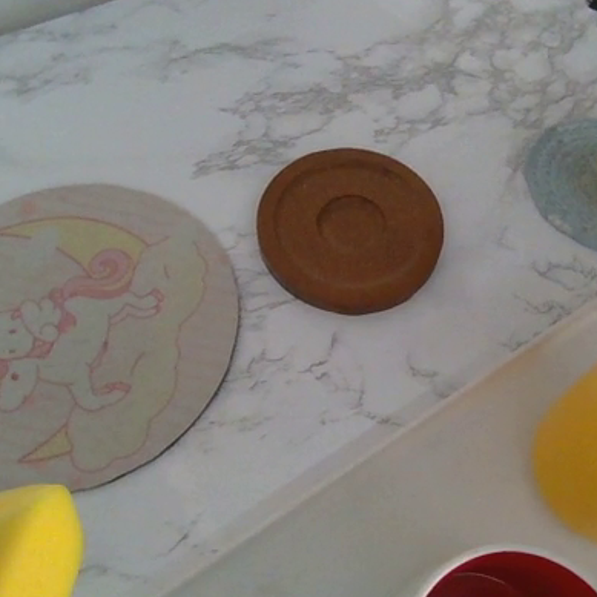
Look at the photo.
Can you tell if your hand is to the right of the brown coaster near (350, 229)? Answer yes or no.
Yes
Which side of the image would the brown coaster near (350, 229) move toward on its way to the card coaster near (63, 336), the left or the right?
left
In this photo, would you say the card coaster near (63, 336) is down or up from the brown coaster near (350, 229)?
down
